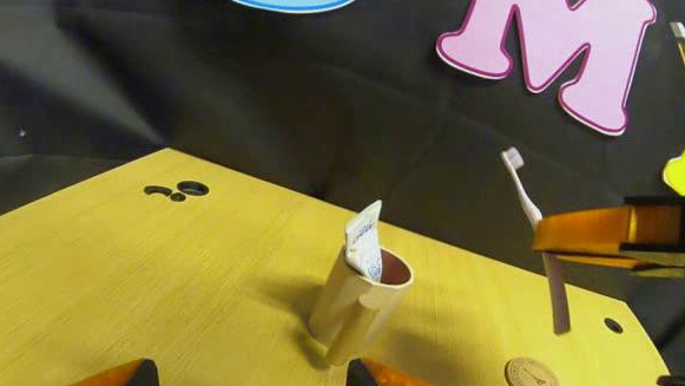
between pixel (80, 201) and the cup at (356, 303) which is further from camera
pixel (80, 201)
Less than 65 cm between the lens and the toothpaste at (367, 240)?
yep
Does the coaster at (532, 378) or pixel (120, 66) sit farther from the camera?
pixel (120, 66)
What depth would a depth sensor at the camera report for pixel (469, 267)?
roughly 59.9 cm
